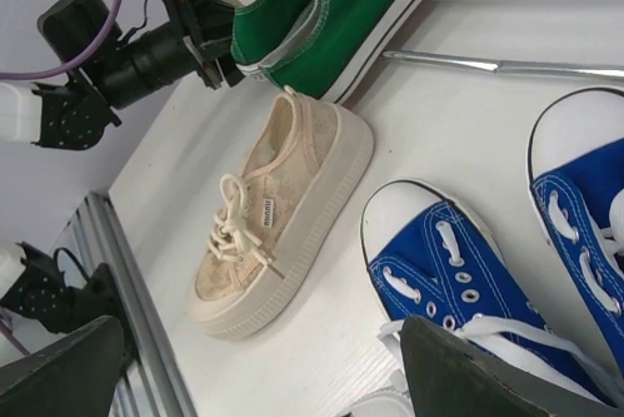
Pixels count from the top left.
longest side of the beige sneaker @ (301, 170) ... 23.4 cm
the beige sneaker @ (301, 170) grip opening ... 10.0 cm
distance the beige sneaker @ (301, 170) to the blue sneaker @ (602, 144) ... 21.5 cm
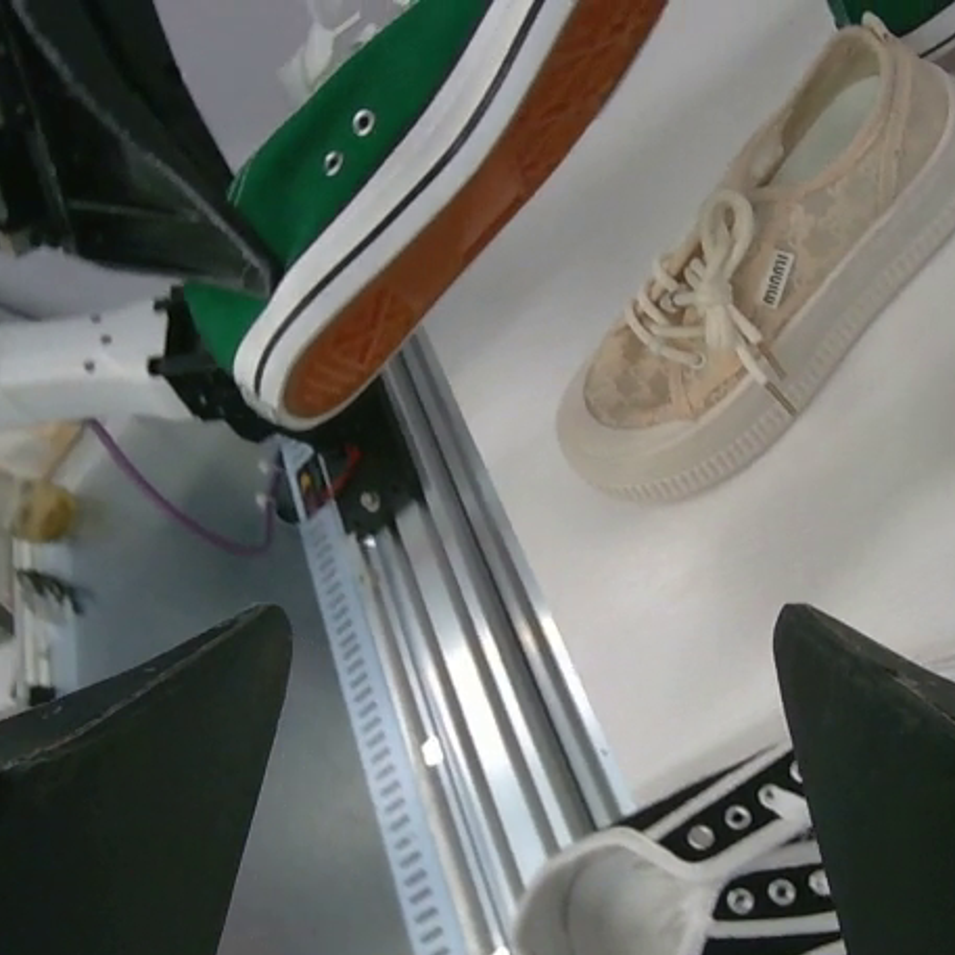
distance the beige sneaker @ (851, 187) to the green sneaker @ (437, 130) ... 17.8 cm
